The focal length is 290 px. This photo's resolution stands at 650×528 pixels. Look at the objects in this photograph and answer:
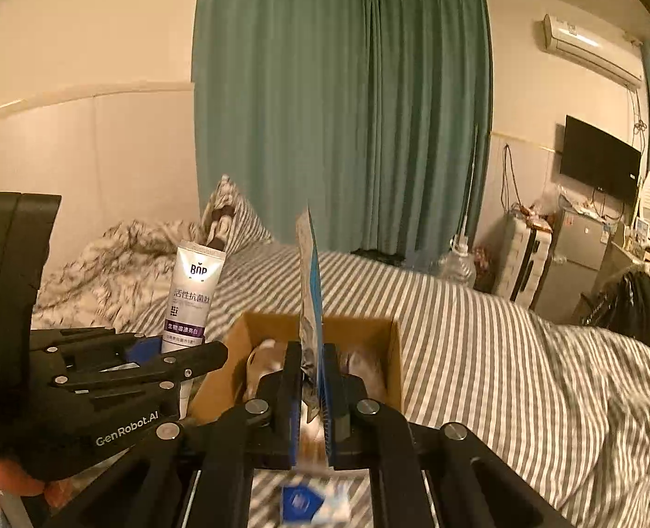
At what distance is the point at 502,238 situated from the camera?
1841mm

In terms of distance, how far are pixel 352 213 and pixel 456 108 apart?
116.3 centimetres

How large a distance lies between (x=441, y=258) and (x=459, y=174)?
31.81 inches

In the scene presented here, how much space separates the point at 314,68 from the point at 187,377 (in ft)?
5.058

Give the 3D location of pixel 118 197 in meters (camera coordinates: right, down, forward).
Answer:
(-0.521, -0.178, 0.576)

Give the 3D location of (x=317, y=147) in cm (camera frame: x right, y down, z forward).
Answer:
(-3.5, -62.8, 145.7)

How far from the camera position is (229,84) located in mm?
846

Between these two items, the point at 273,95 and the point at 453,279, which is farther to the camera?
the point at 453,279

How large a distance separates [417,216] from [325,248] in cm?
88.1

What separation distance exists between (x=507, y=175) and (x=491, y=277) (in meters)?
0.746

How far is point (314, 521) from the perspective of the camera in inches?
8.00

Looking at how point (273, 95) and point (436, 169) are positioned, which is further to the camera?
point (436, 169)

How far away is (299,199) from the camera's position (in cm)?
143.7

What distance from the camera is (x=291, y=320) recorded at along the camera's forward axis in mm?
386

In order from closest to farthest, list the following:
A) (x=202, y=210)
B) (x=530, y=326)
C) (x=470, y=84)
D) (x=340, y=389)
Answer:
(x=340, y=389), (x=530, y=326), (x=202, y=210), (x=470, y=84)

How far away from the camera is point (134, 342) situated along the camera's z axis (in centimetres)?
14.4

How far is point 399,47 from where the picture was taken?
5.587ft

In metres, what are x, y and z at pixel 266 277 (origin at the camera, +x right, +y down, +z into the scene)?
(-0.134, 0.030, 0.654)

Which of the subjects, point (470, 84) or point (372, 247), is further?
point (372, 247)

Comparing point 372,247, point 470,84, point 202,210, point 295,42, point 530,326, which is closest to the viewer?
point 530,326

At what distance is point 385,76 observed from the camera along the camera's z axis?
1.852 meters

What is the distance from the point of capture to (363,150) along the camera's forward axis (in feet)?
6.765

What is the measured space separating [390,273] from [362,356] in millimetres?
325
